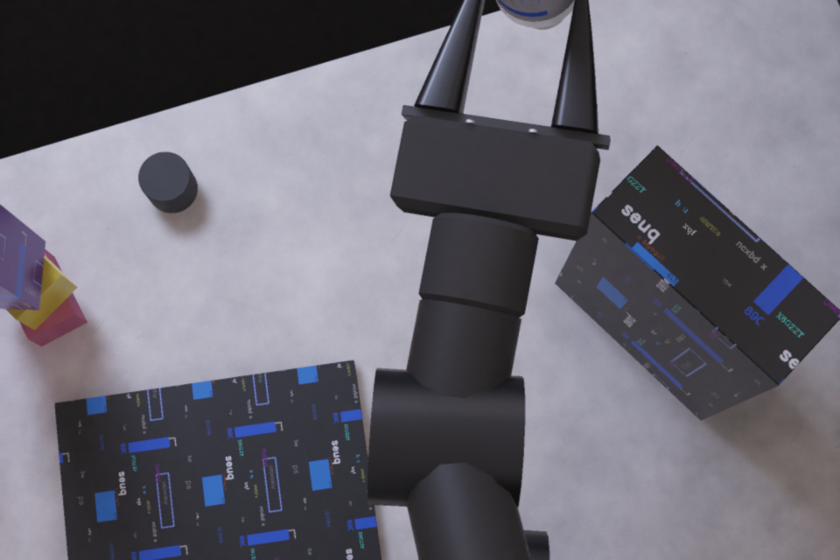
<question>Check the photo: how much farther is the surface at x=190, y=550 than the box at x=693, y=290?
A) 37 millimeters B) 77 millimeters C) 341 millimeters D) 162 millimeters</question>
<answer>D) 162 millimeters</answer>
<question>Check the photo: how much farther is the surface at x=592, y=318 than the surface at x=727, y=214?
A) 281 millimeters B) 141 millimeters C) 199 millimeters</question>
<answer>C) 199 millimeters</answer>
<question>Check the photo: how much farther is the surface at x=258, y=28 than the cylinder at x=168, y=182?
A) 330 millimeters B) 567 millimeters</question>
<answer>B) 567 millimeters</answer>
